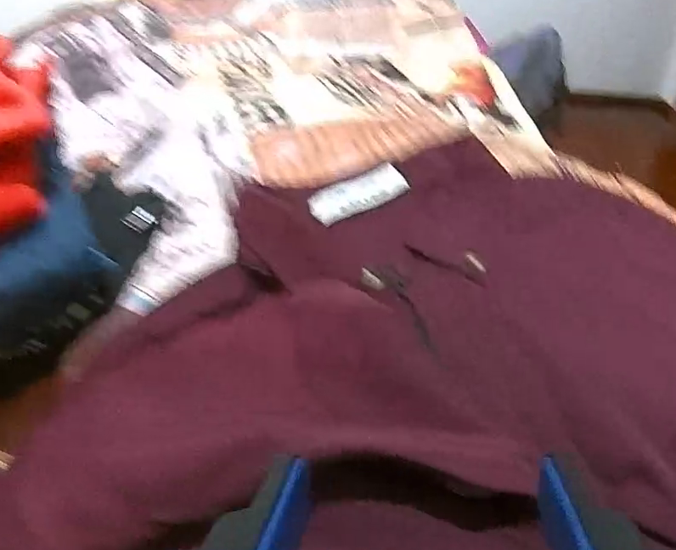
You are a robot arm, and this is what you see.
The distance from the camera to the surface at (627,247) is 32cm.
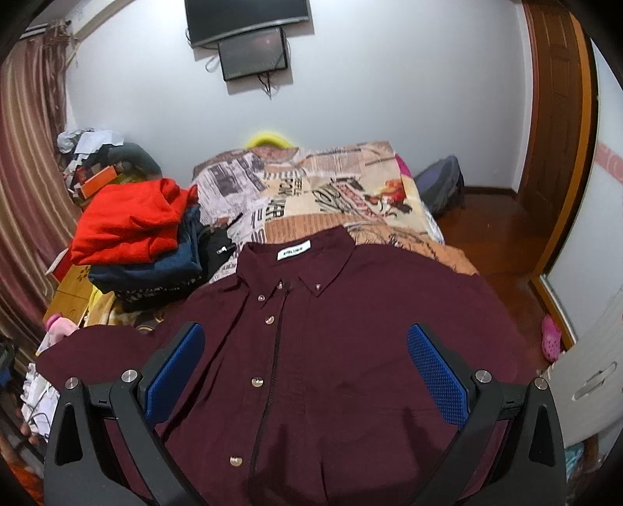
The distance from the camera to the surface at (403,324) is 25cm.
